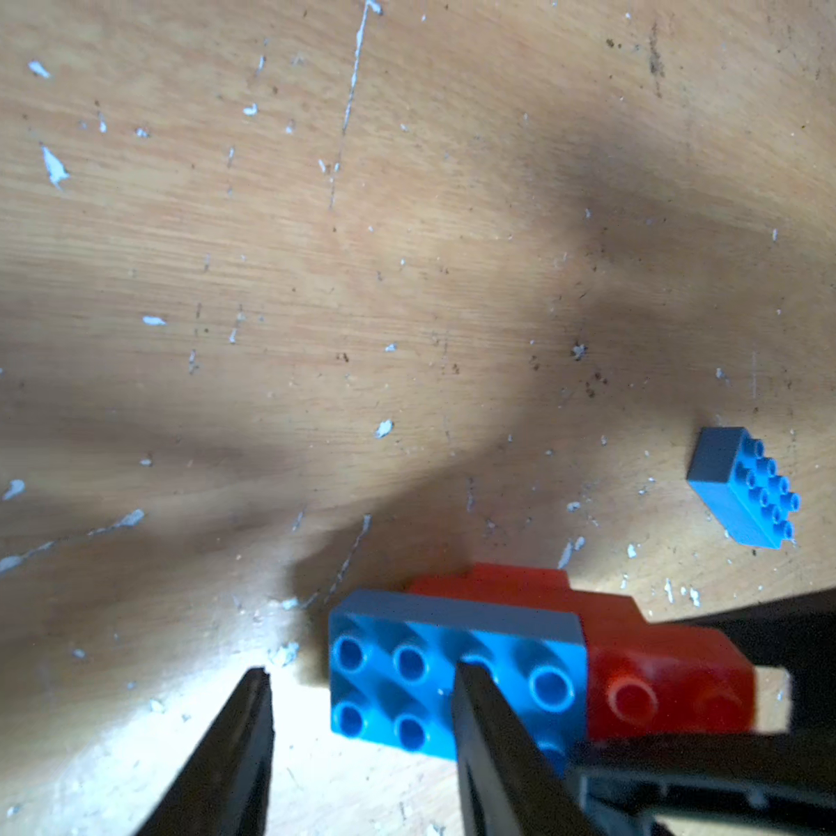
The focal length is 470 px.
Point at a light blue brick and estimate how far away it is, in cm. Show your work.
Location: (402, 639)
Edges: (330, 665), (586, 695)
Size in pixels = √((586 - 330)² + (695 - 665)²) = 258 px
Physical size ≈ 6.1 cm
Depth = focal length × physical size / size in pixels = 470 × 6.1 / 258 = 11.1 cm
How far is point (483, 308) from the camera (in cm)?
17.5
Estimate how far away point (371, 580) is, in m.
0.151
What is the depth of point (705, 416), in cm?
25.2
